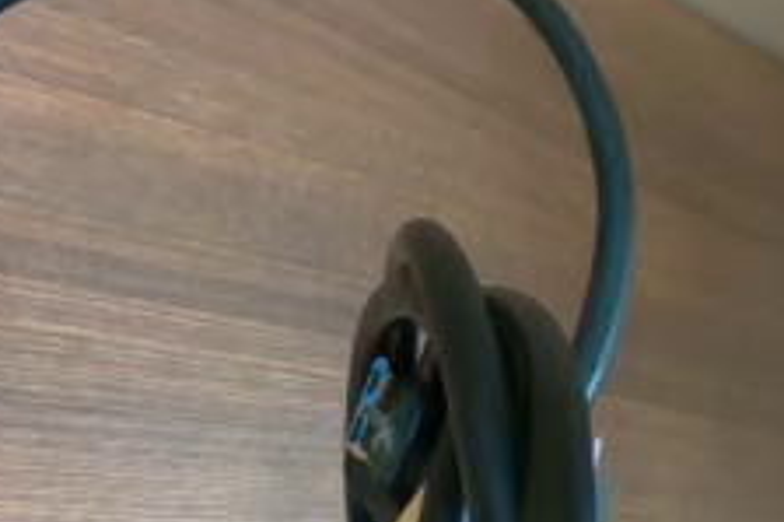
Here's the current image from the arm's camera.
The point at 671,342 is 0.0 cm above the table.
